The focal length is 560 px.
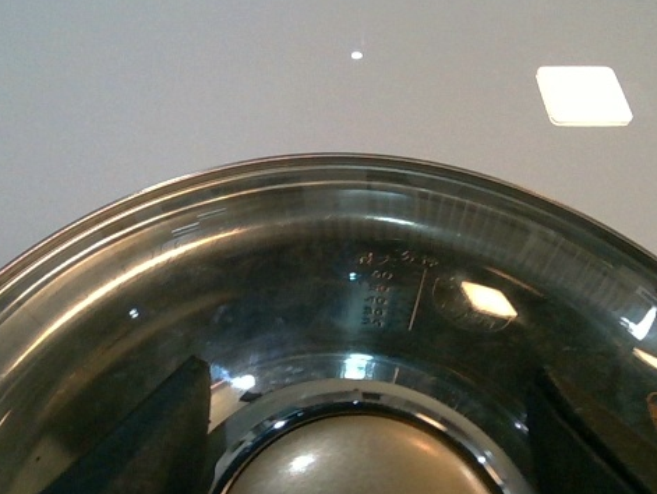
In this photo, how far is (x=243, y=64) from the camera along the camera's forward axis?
1.482ft

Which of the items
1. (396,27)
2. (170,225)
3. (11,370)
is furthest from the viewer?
(396,27)

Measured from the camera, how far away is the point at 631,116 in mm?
418

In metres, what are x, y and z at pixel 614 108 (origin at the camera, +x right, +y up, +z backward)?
(0.214, 0.104, -0.423)

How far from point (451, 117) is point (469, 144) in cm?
2.9

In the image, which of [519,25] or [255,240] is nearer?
[255,240]

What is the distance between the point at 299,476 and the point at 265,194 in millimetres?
109

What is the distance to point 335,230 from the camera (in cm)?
17.9

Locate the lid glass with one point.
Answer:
(401, 270)

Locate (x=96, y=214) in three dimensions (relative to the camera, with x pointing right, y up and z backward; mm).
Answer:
(-66, 9, -158)

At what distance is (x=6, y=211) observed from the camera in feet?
1.195

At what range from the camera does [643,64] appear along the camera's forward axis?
45.2 cm

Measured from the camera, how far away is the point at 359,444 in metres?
0.085

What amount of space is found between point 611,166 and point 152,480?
39.3 centimetres

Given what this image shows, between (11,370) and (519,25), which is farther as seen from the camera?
(519,25)

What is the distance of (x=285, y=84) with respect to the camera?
43.8 centimetres

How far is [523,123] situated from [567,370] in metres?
0.288

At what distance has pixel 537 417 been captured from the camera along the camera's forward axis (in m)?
0.087
